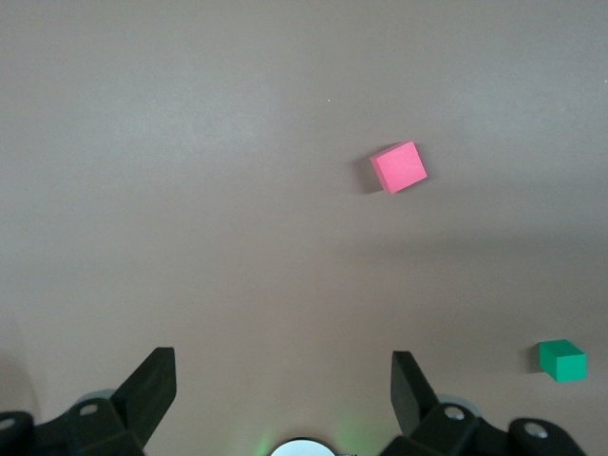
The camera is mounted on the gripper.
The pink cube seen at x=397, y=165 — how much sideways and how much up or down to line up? 0.144 metres right, 0.127 metres up
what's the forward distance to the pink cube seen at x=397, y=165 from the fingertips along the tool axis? about 0.396 metres
